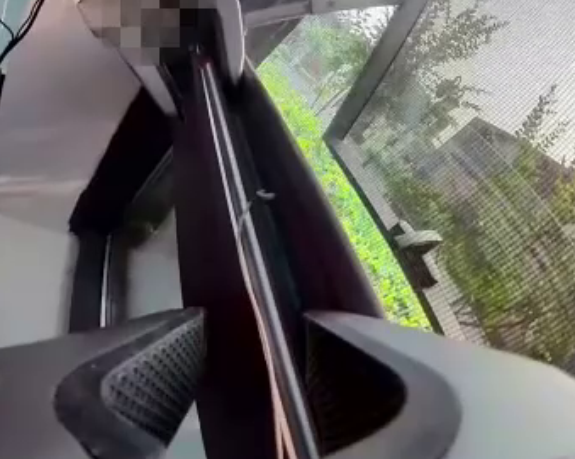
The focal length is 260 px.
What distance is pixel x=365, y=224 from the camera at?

Approx. 49.9 centimeters

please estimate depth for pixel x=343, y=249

Approx. 11.1 centimeters

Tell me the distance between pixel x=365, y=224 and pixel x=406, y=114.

Approx. 22.6 centimeters

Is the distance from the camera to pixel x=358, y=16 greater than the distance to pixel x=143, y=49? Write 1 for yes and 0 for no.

1

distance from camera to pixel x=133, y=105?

Approx. 39.2 centimeters

